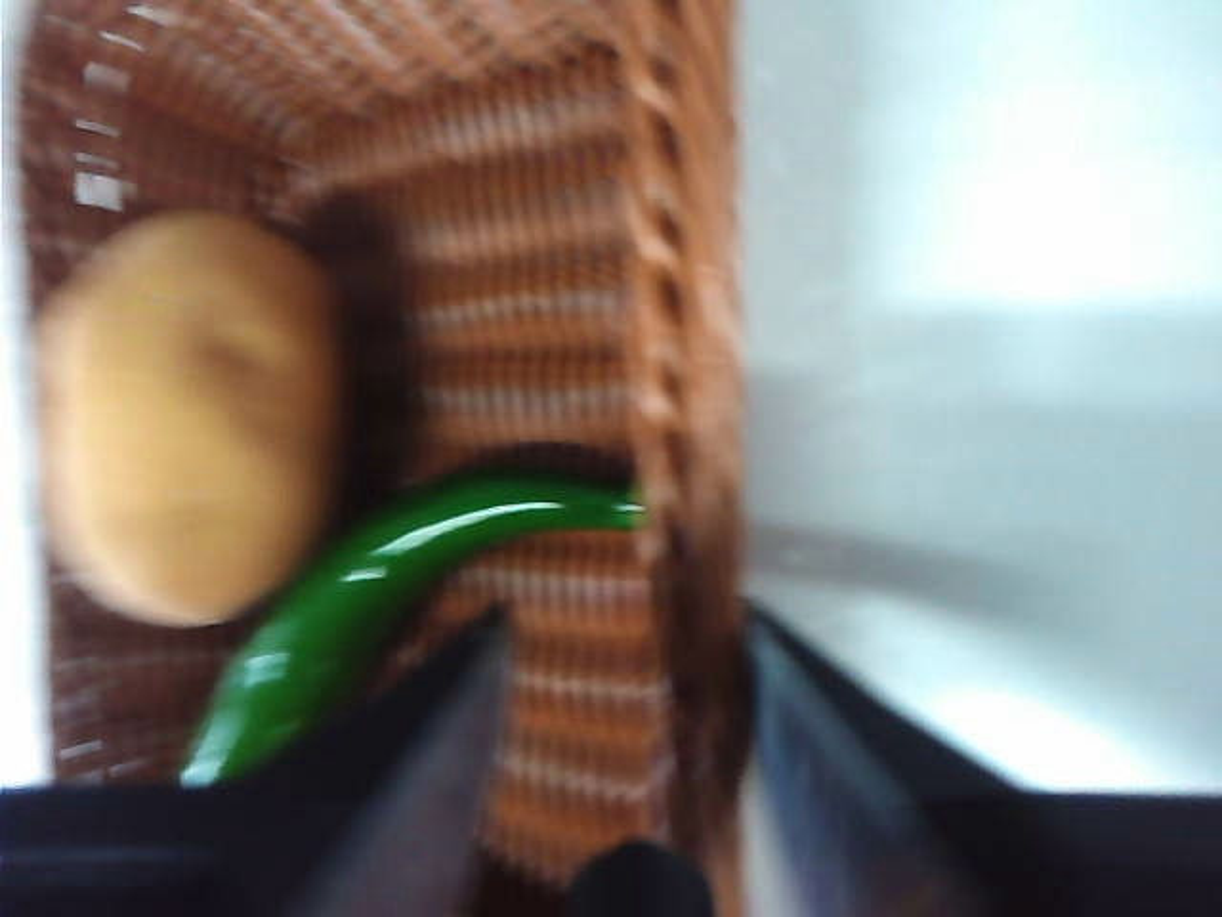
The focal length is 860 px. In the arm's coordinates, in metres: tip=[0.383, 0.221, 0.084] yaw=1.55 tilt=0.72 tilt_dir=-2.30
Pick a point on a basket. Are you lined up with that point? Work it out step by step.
Basket: at (573, 289)
Going straight down, the gripper lands at: (776, 596)
Error right in the image ≈ -0.039 m
Error up in the image ≈ 0.067 m
Image right, in the arm's axes = (cos(yaw), sin(yaw)) = (cos(1.55), sin(1.55)) = (0.021, 1.000)
Image up, in the arm's axes = (-sin(yaw), cos(yaw)) = (-1.000, 0.021)
Move = error right × image right + error up × image up = -0.039 × (0.021, 1.000) + 0.067 × (-1.000, 0.021) = (-0.068, -0.038) m
Target = tip + move = (0.383, 0.221) + (-0.068, -0.038) = (0.315, 0.183) m
Length of the move = √((-0.068)² + (-0.038)²) = 0.078 m
Lined up (within 0.02 m)? 0.078 ≥ 0.02, so no
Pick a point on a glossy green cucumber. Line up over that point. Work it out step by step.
Glossy green cucumber: at (382, 595)
Going straight down, the gripper lands at: (776, 596)
Error right in the image ≈ -0.076 m
Error up in the image ≈ -0.002 m
Image right, in the arm's axes = (cos(yaw), sin(yaw)) = (cos(1.55), sin(1.55)) = (0.021, 1.000)
Image up, in the arm's axes = (-sin(yaw), cos(yaw)) = (-1.000, 0.021)
Move = error right × image right + error up × image up = -0.076 × (0.021, 1.000) + (-0.002) × (-1.000, 0.021) = (0.000, -0.076) m
Target = tip + move = (0.383, 0.221) + (0.000, -0.076) = (0.383, 0.145) m
Length of the move = √(0.000² + (-0.076)²) = 0.076 m
Lined up to begin with (within 0.02 m)? 0.076 ≥ 0.02, so no
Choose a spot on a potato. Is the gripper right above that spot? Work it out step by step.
Potato: at (184, 411)
Going straight down, the gripper lands at: (776, 596)
Error right in the image ≈ -0.092 m
Error up in the image ≈ 0.036 m
Image right, in the arm's axes = (cos(yaw), sin(yaw)) = (cos(1.55), sin(1.55)) = (0.021, 1.000)
Image up, in the arm's axes = (-sin(yaw), cos(yaw)) = (-1.000, 0.021)
Move = error right × image right + error up × image up = -0.092 × (0.021, 1.000) + 0.036 × (-1.000, 0.021) = (-0.038, -0.091) m
Target = tip + move = (0.383, 0.221) + (-0.038, -0.091) = (0.345, 0.130) m
Length of the move = √((-0.038)² + (-0.091)²) = 0.099 m
Lined up (within 0.02 m)? 0.099 ≥ 0.02, so no
